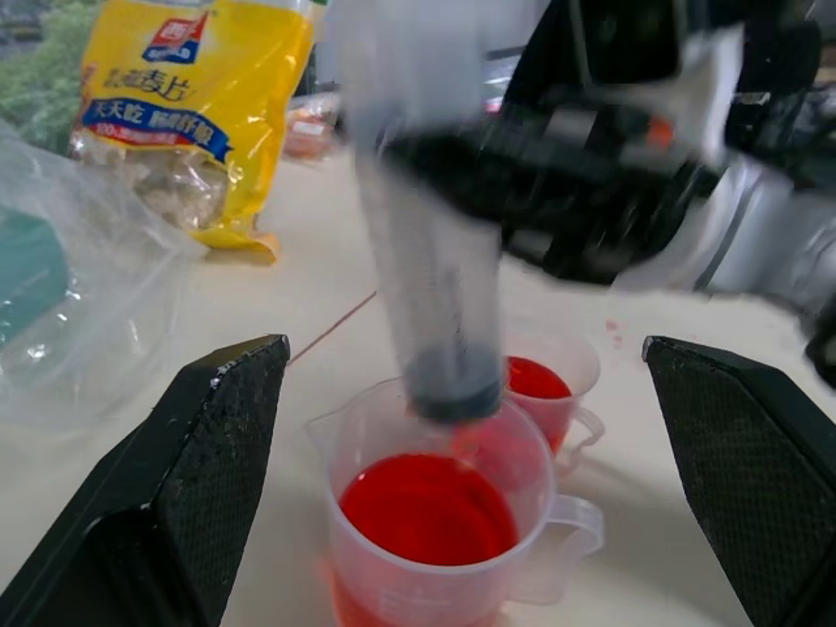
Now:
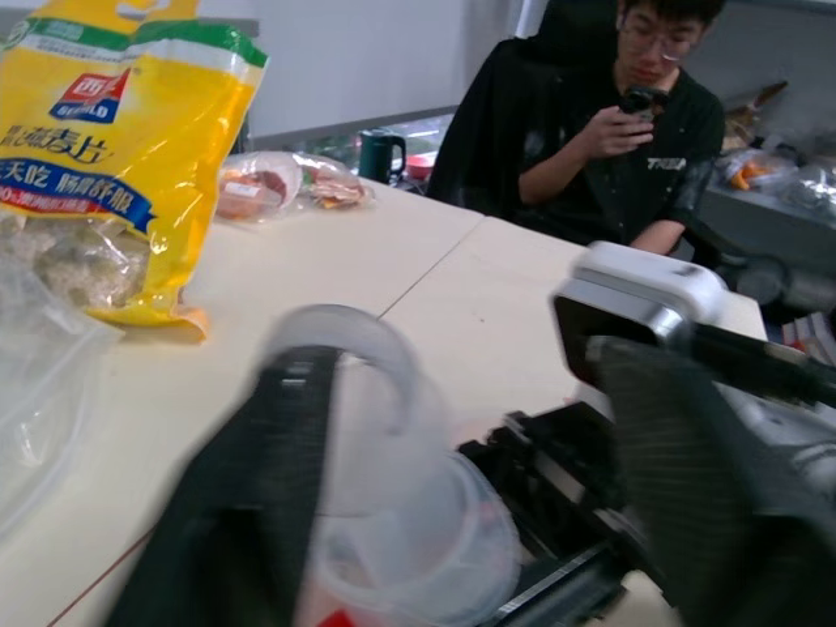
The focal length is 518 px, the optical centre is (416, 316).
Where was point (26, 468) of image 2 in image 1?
[136, 355]
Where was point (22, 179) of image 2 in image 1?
[122, 116]
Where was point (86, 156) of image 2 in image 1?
[173, 94]
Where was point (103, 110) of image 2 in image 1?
[186, 51]
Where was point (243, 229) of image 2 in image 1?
[310, 166]
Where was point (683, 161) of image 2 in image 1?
[768, 95]
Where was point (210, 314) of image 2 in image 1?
[281, 240]
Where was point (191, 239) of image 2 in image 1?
[263, 170]
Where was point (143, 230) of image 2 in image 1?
[222, 160]
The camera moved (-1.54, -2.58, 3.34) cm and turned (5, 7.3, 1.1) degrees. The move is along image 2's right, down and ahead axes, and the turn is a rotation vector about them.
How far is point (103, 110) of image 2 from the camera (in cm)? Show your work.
Match in image 1: (186, 51)
Lens distortion: small
Without the rotation = (186, 51) rotated by (-5, -7.3, -1.1) degrees = (108, 95)
Shift in y = 95 − 110 = -15 px
Pixels from centre = 95 − 316 = -221 px
Depth = (focal length × move down − pixels from centre × move ahead) ÷ shift = (518 × (-2.58) − (-221) × 3.34) ÷ (-15) = (-1336.44 − (-738.14)) ÷ (-15) = -598.3 ÷ (-15) = 39.9 cm
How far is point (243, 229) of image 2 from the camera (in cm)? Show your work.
Match in image 1: (310, 166)
Lens distortion: small
Without the rotation = (310, 166) rotated by (-5, -7.3, -1.1) degrees = (240, 212)
Shift in y = 212 − 229 = -17 px
Pixels from centre = 212 − 316 = -104 px
Depth = (focal length × move down − pixels from centre × move ahead) ÷ shift = (518 × (-2.58) − (-104) × 3.34) ÷ (-17) = (-1336.44 − (-347.36)) ÷ (-17) = -989.08 ÷ (-17) = 58.2 cm
